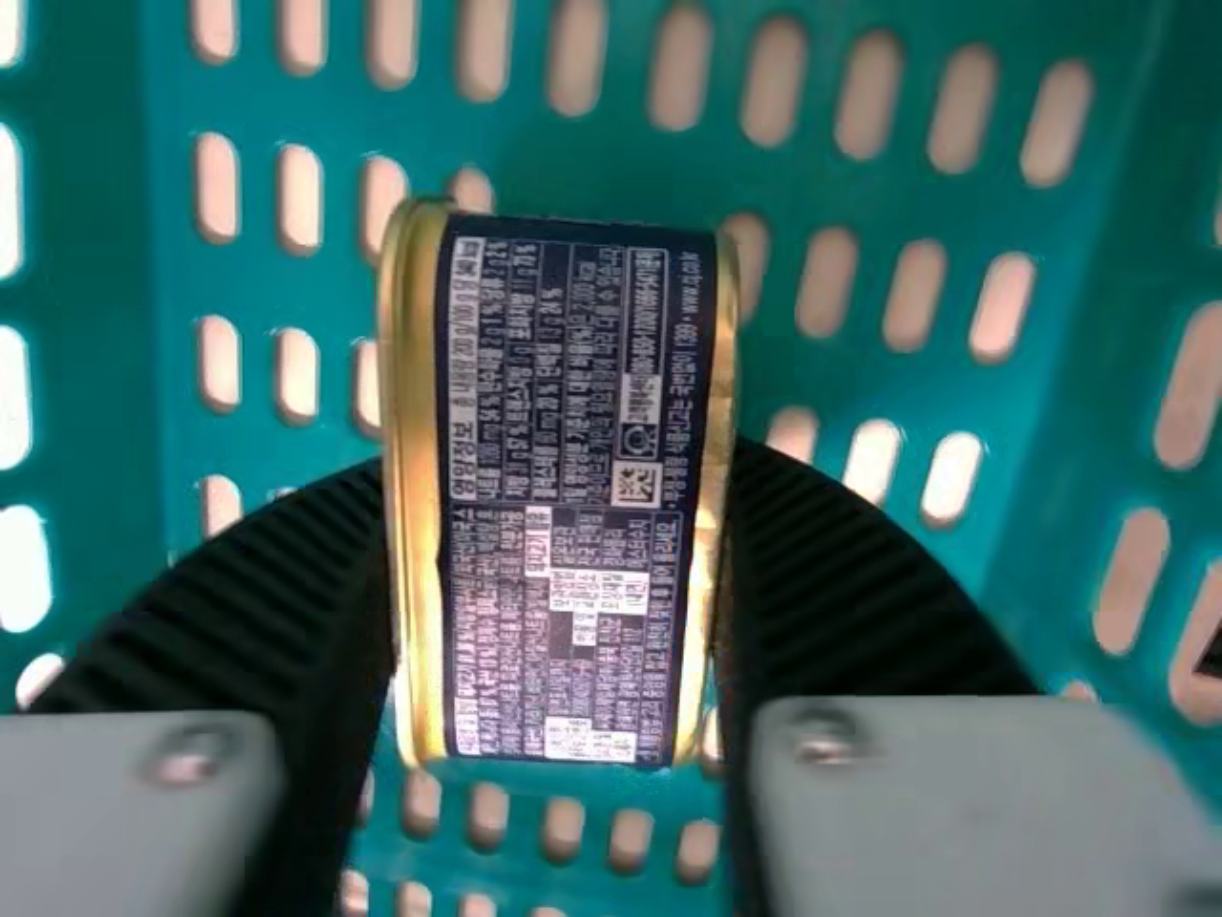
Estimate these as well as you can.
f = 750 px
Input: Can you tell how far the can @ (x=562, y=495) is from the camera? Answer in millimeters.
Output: About 107mm.
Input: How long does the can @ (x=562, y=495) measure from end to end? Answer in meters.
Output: About 0.083m.
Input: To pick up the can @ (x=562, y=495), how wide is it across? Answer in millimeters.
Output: About 49mm.
